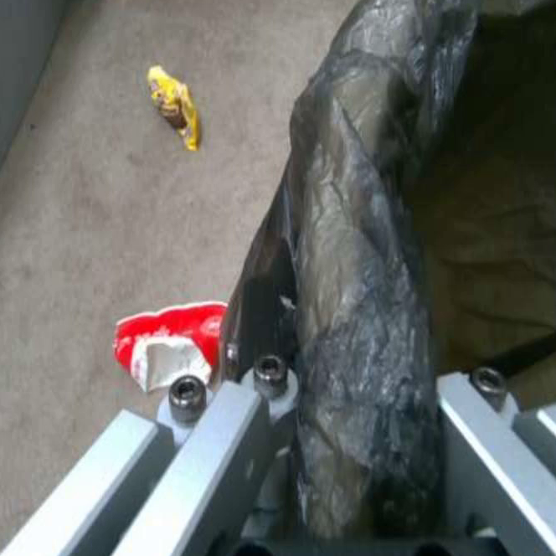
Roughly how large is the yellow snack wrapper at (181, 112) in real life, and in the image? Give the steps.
True span ≈ 16.5 cm
Endpoints: (153, 67), (199, 139)
Apparent span = √((199 - 153)² + (139 - 67)²) = 85 px
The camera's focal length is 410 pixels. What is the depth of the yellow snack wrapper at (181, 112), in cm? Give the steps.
Distance from the camera = focal length · true span / apparent span = 410 · 16.5 / 85 = 79.6 cm
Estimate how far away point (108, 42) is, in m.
0.917
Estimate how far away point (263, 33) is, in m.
0.885
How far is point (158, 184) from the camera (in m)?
0.700
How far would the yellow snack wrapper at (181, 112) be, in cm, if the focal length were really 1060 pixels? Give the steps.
Distance from the camera = focal length · true span / apparent span = 1060 · 16.5 / 85 = 205.8 cm
